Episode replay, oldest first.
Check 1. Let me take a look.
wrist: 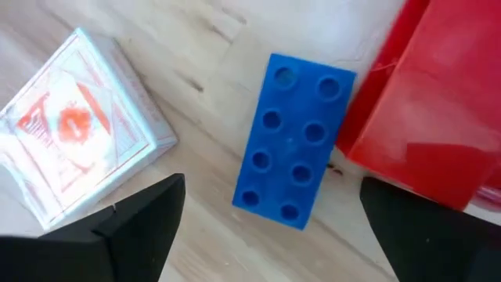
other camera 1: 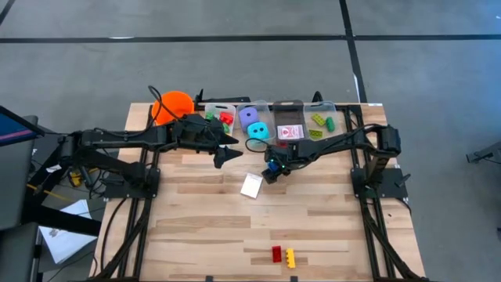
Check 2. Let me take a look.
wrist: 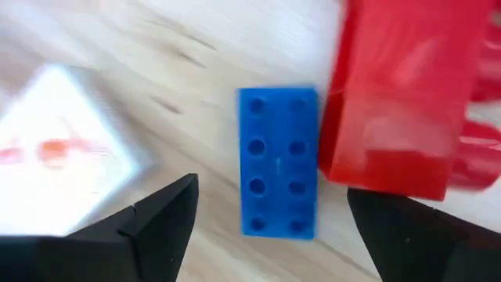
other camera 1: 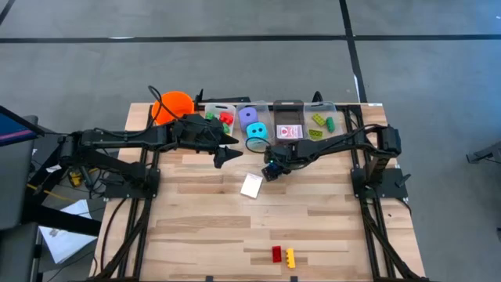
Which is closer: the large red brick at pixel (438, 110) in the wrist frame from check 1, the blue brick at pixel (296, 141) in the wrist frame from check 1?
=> the large red brick
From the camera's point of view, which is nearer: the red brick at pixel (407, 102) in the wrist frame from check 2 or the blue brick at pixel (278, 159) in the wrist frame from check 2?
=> the red brick
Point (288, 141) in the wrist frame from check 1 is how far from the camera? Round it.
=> 4 inches
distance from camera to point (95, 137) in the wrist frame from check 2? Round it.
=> 5 inches
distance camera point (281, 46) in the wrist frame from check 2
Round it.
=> 5 inches
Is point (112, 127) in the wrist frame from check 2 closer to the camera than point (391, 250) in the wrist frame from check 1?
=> no
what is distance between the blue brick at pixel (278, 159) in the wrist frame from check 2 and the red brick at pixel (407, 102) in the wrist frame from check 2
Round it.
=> 2 inches
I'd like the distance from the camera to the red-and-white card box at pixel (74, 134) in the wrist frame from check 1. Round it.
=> 5 inches
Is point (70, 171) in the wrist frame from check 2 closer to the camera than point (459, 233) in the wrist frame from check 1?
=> no
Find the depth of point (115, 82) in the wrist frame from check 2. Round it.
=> 5 inches
